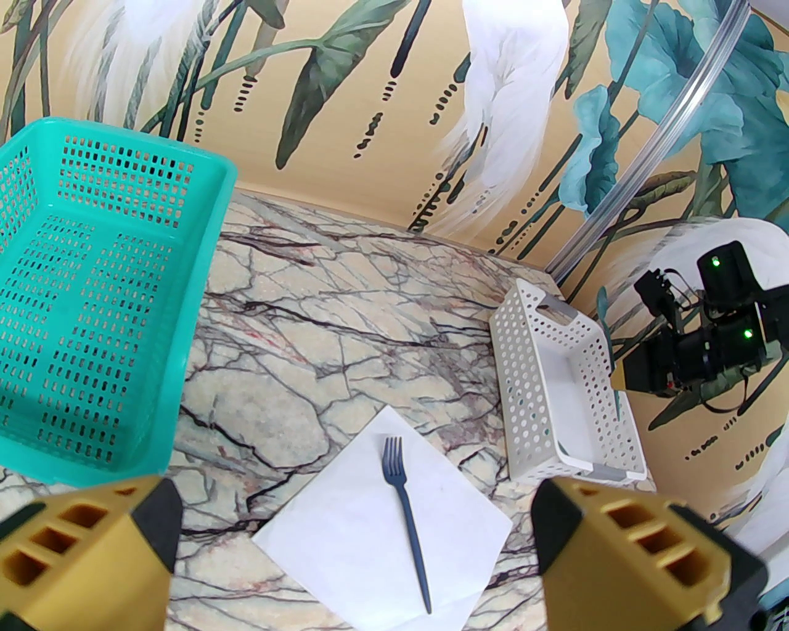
Which one are the fingertips closer to: the white paper napkin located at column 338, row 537 or the teal basket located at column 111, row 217? -> The white paper napkin
how far left or right do the fingers have to go to be in line with the fork -> Right 1.9 inches
Moving forward 17 inches along where it's aimed, does the hand stay short of the fork? -> No
